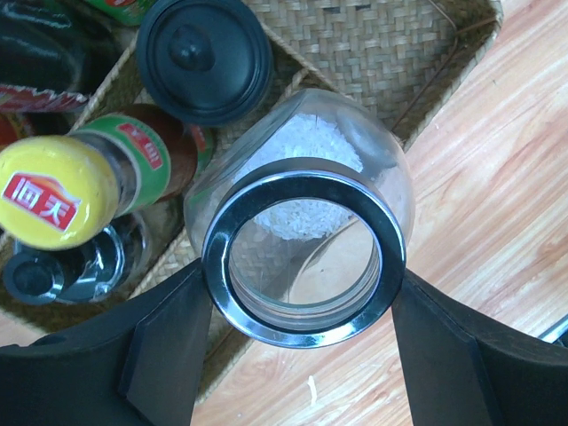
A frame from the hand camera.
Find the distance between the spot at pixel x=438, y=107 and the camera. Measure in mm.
236 mm
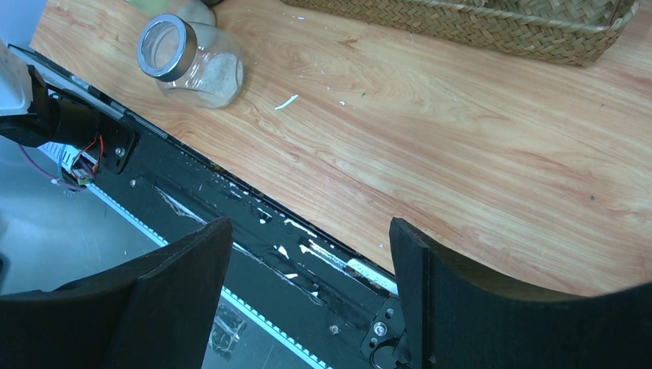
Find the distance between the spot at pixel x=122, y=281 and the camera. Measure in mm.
77 mm
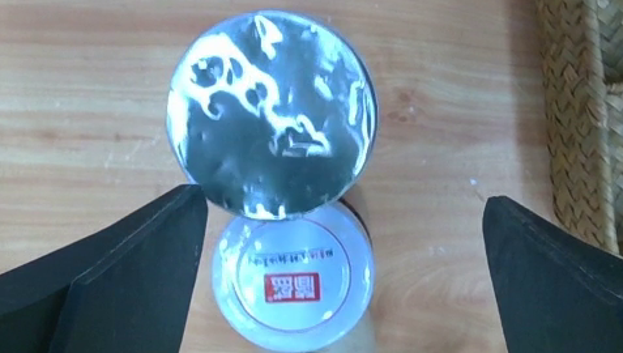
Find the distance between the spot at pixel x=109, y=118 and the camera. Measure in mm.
306 mm
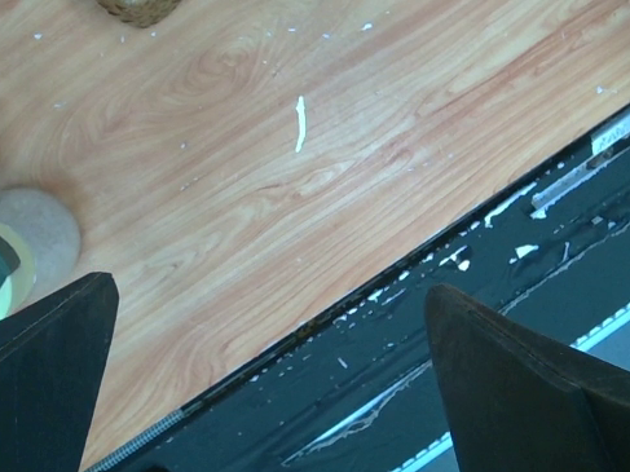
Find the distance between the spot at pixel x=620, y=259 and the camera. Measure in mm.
406 mm
